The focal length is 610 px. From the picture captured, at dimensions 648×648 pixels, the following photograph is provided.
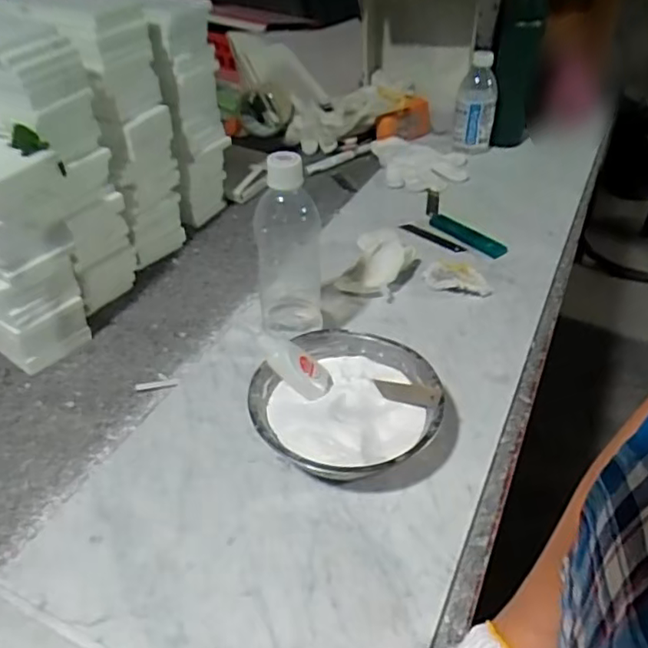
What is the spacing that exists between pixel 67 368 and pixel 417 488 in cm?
39.0

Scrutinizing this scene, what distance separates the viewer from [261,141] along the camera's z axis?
1219 mm

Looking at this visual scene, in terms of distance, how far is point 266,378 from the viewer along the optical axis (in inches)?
21.65

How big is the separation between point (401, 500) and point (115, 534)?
0.231 m

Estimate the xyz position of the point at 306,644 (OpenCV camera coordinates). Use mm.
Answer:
(-12, 219, 414)

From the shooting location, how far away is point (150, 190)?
0.770 m

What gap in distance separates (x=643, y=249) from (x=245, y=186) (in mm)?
2092

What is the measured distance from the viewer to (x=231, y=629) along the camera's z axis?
0.422 m

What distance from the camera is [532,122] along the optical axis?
1.150m

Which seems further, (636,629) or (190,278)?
(190,278)

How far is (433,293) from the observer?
2.386 ft

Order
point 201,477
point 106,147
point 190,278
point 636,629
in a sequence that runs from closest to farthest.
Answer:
1. point 636,629
2. point 201,477
3. point 106,147
4. point 190,278

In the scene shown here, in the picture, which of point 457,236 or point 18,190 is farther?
point 457,236

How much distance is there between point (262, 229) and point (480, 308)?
0.285 meters

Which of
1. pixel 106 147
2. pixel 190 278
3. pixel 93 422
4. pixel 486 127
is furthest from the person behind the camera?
pixel 486 127

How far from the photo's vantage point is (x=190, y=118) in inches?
31.71

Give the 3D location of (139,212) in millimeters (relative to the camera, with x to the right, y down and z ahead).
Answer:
(-232, -141, 762)

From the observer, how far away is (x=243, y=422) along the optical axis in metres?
0.564

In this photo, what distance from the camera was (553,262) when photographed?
79.2 centimetres

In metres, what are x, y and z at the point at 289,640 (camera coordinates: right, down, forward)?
(-0.023, 0.218, 0.416)

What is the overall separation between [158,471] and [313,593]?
0.570 ft

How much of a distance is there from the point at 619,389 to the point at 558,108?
0.992m

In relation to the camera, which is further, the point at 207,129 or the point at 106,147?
the point at 207,129
